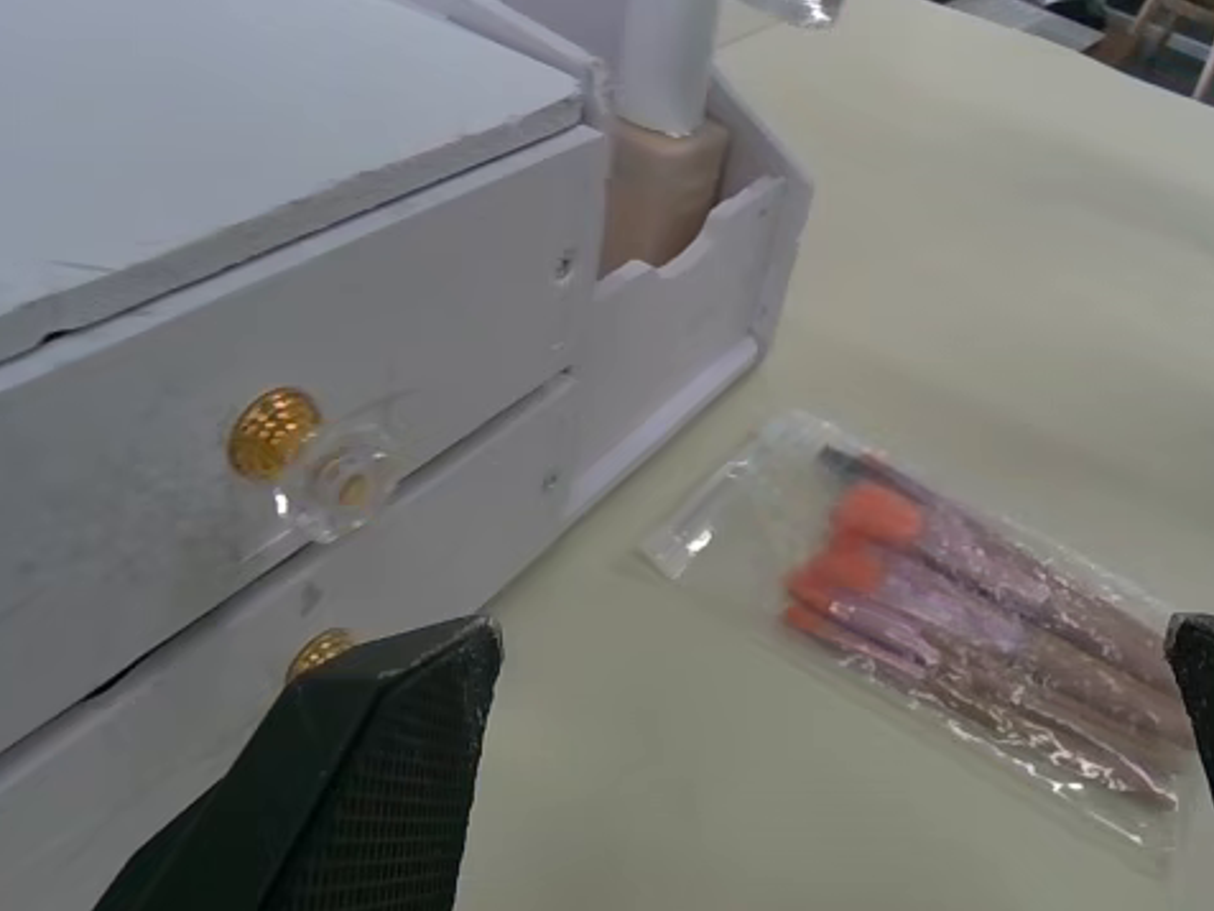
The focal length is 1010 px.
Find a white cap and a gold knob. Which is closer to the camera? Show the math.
White cap: at (664, 67), depth ≈ 24.7 cm
Gold knob: at (279, 419), depth ≈ 13.7 cm
Comparison: 13.7 < 24.7
Closer to the camera: gold knob
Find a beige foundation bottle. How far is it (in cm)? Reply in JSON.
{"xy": [672, 151], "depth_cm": 26.1}
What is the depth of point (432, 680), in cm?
8.2
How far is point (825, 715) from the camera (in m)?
0.233
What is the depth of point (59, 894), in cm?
14.3
